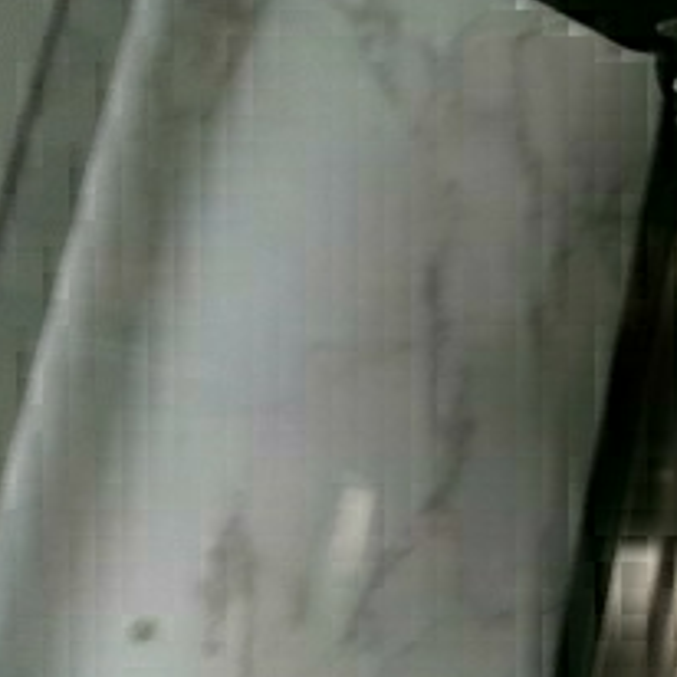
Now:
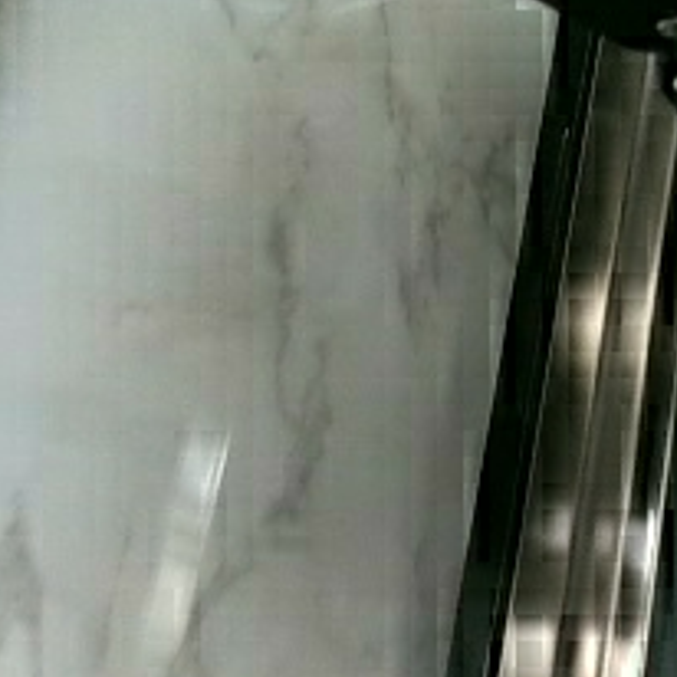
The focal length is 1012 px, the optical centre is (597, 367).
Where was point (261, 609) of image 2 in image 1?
[419, 582]
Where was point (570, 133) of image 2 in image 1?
[672, 184]
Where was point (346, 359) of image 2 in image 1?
[485, 380]
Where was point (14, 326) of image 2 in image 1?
[234, 363]
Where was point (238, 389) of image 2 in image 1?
[400, 407]
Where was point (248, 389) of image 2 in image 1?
[408, 407]
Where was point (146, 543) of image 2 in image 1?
[332, 530]
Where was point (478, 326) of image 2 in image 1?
[595, 349]
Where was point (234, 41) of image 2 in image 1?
[396, 118]
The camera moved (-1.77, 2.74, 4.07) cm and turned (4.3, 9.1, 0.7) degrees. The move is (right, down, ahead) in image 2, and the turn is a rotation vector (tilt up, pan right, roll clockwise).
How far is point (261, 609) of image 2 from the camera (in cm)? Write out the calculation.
In image 1: (419, 582)
Lens distortion: small
Without the rotation = (419, 582) rotated by (-4.3, -9.1, -0.7) degrees = (245, 677)
Parallax in y = 677 - 609 = 68 px
Pixels from centre = 677 - 367 = 310 px
Depth = (focal length × move down - pixels from centre × move ahead) / parallax = (1012 × 2.74 - 310 × 4.07) / 68 = (2772.88 - 1261.7) / 68 = 1511.18 / 68 = 22.2 cm
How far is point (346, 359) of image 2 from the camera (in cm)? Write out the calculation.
In image 1: (485, 380)
Lens distortion: small
Without the rotation = (485, 380) rotated by (-4.3, -9.1, -0.7) degrees = (318, 460)
Parallax in y = 460 - 359 = 101 px
Pixels from centre = 460 - 367 = 93 px
Depth = (focal length × move down - pixels from centre × move ahead) / parallax = (1012 × 2.74 - 93 × 4.07) / 101 = (2772.88 - 378.51) / 101 = 2394.37 / 101 = 23.7 cm
